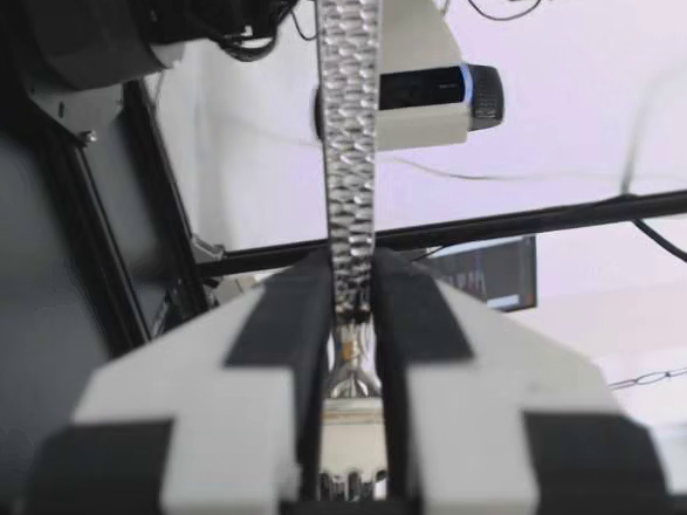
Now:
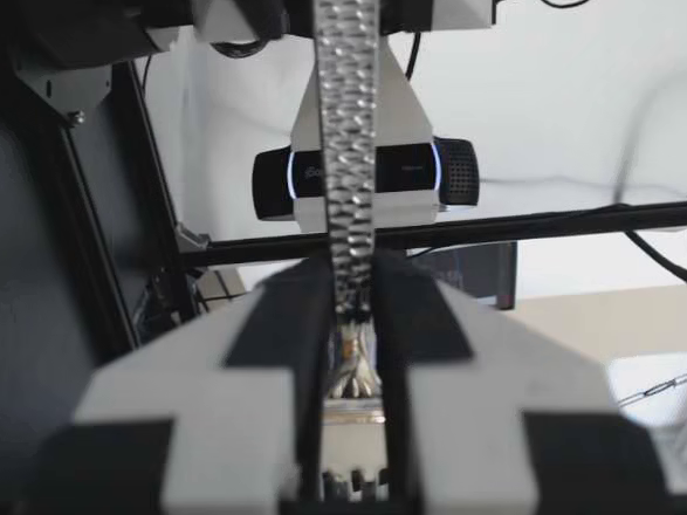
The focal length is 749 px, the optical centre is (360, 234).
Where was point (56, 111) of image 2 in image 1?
[69, 131]
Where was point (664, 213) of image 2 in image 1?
[671, 201]
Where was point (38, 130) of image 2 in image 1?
[52, 150]
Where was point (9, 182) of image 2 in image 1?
[27, 200]
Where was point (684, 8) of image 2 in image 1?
out of view
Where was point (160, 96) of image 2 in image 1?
[171, 113]
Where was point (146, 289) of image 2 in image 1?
[164, 301]
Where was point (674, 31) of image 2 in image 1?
[672, 21]
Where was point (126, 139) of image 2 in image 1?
[139, 156]
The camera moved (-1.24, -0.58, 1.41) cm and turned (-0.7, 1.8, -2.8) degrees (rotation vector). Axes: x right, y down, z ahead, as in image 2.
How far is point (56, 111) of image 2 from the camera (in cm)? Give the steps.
Same point in image 1: (69, 131)
Lens distortion: small
With the camera's turn undone = (69, 131) rotated by (0.7, -1.8, 2.8) degrees = (47, 105)
Shift in x = 47 - 56 = -9 px, too small to triangulate
Estimated depth ≈ 50.8 cm
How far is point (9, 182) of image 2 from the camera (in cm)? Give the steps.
Same point in image 1: (27, 200)
Lens distortion: small
With the camera's turn undone = (27, 200) rotated by (0.7, -1.8, 2.8) degrees = (0, 173)
Shift in x = 0 - 9 = -9 px, too small to triangulate
Estimated depth ≈ 48.5 cm
